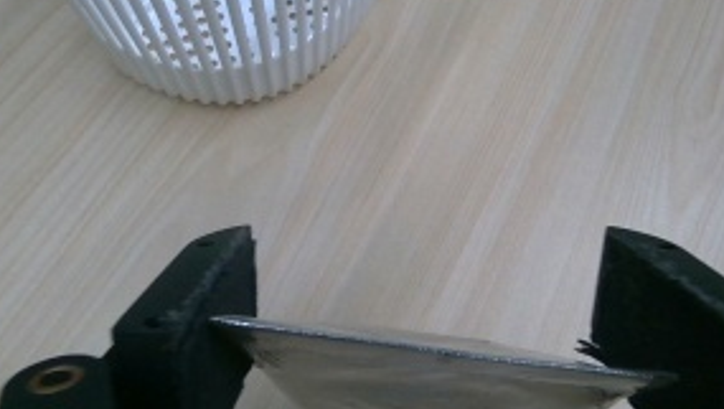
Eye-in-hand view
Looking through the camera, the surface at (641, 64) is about 27.0 cm away.
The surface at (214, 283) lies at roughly 8.1 cm from the camera.
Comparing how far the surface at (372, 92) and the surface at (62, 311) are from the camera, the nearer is the surface at (62, 311).
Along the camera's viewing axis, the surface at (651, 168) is 24.7 cm out.
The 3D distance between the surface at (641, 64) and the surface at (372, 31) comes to 13.4 cm.
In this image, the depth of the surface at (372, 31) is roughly 27.1 cm.
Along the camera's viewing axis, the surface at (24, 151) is 24.0 cm out.
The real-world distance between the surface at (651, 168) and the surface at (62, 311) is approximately 25.6 cm.
